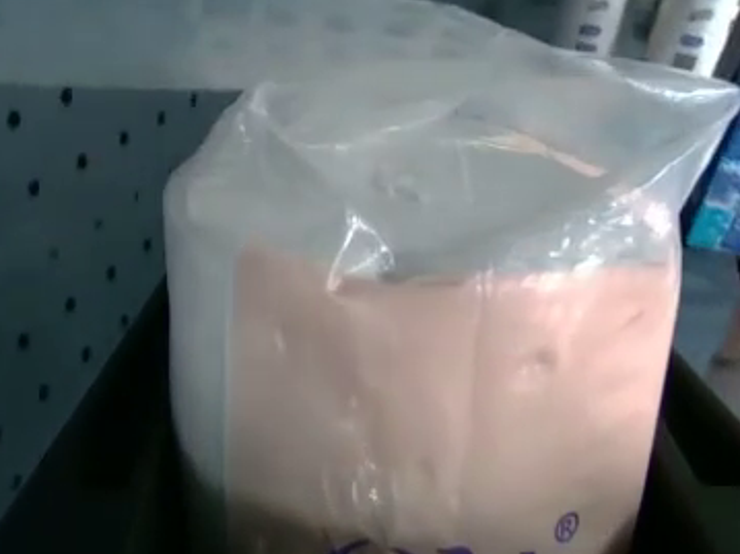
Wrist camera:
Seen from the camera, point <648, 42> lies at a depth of 0.84 m.
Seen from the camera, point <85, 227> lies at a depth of 0.25 m.
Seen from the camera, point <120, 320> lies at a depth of 0.28 m.
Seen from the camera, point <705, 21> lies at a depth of 0.77 m.
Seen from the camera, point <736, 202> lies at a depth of 0.52 m.
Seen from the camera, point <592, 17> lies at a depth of 0.79 m.
